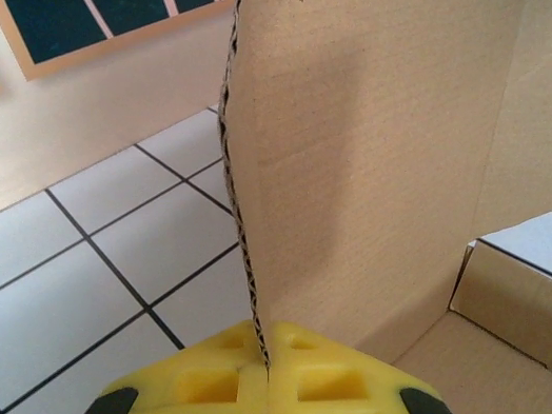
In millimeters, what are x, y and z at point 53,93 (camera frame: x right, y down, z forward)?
(-200, -102, 361)

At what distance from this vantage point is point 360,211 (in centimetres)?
13.9

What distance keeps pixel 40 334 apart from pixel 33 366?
0.076 ft

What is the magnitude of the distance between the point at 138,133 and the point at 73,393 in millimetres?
276

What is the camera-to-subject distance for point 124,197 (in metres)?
0.37

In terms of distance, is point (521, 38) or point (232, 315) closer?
point (521, 38)

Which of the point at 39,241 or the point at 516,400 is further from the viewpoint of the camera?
the point at 39,241

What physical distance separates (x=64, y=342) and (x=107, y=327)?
28 millimetres

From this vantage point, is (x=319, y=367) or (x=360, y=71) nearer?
(x=319, y=367)

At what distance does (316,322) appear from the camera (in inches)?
5.95

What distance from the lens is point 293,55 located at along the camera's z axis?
0.09 m

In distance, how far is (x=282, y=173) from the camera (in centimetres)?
10.5

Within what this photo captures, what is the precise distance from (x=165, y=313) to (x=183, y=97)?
26.8 cm

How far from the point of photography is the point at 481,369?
0.756 feet

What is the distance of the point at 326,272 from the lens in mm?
141

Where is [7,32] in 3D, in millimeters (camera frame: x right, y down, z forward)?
(-215, -140, 318)

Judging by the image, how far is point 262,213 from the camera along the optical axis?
0.10 m
